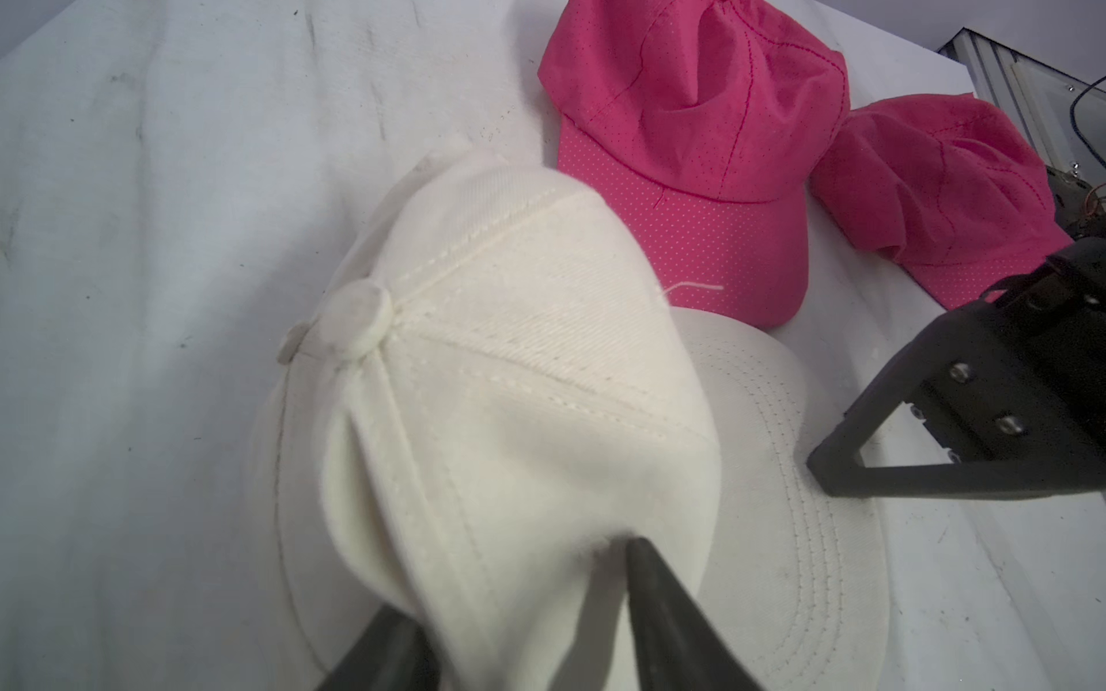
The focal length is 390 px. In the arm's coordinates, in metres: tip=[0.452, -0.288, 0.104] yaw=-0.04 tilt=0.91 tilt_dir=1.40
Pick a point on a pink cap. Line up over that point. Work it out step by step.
Pink cap: pixel (700, 94)
Where the gripper would land: (545, 559)
Offset right in the picture: about 0.098 m
Offset up in the picture: about 0.224 m
Picture right, in the arm's axes = (cos(yaw), sin(yaw)) = (cos(-0.04), sin(-0.04)) = (0.999, -0.040)
Picture up, in the arm's axes = (-sin(yaw), cos(yaw)) = (0.040, 0.999)
Move = offset right * picture right + offset up * picture up = 0.098 * (0.999, -0.040) + 0.224 * (0.040, 0.999) = (0.107, 0.220) m
Goal = tip + move = (0.452, -0.288) + (0.107, 0.220) = (0.559, -0.068) m
Length of the move = sqrt(0.107^2 + 0.220^2) = 0.245 m
Lined up to begin with (within 0.02 m)? 0.245 >= 0.02, so no
